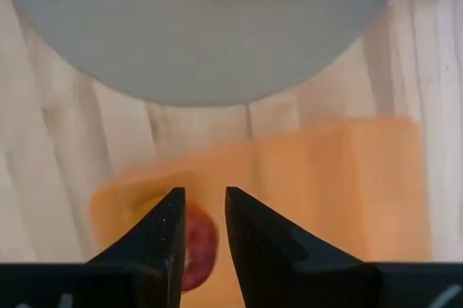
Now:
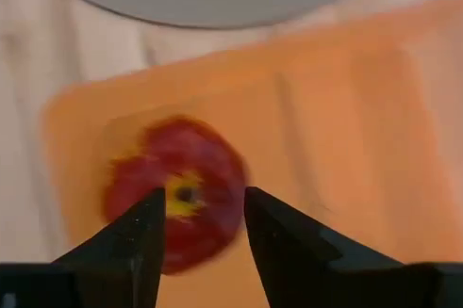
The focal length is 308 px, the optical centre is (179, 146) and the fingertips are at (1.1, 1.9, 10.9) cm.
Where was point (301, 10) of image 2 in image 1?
[266, 93]
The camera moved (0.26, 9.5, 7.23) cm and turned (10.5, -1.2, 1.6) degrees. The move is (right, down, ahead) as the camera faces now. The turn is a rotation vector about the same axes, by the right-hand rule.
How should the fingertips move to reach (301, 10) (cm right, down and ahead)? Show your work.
In image 1: (266, 93)
Lens distortion: small
Without the rotation = (266, 93) rotated by (-10.5, 1.2, -1.6) degrees = (271, 147)
Parallax in y = 147 - 10 = 137 px
Pixels from centre = 147 - 146 = 1 px
Depth = (focal length * move down - pixels from centre * move ahead) / parallax = (308 * 9.5 - 1 * 7.23) / 137 = (2926 - 7.23) / 137 = 2918.77 / 137 = 21.3 cm
Right of the camera = (x - centre x) * depth / focal length = (301 - 179) * 21.3 / 308 = 8.4 cm
Down from the camera = (y - centre y) * depth / focal length = (10 - 146) * 21.3 / 308 = -9.4 cm
From the fingertips = (right, down, depth) - fingertips = (8.4, -9.4, 21.3) - (1.1, 1.9, 10.9) = (7.3, -11.3, 10.4) cm
Between the fingers? no
